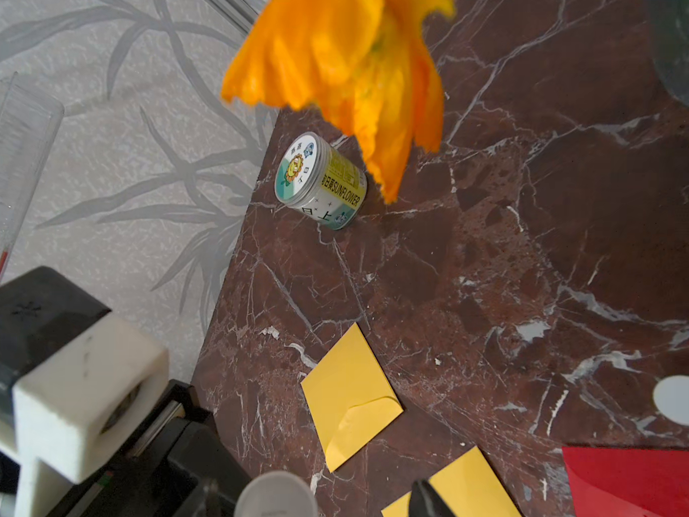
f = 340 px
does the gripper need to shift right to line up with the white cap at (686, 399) Yes
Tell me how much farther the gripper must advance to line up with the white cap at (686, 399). 3.0 in
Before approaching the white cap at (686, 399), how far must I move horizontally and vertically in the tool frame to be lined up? Right by 7.7 in and down by 1.4 in
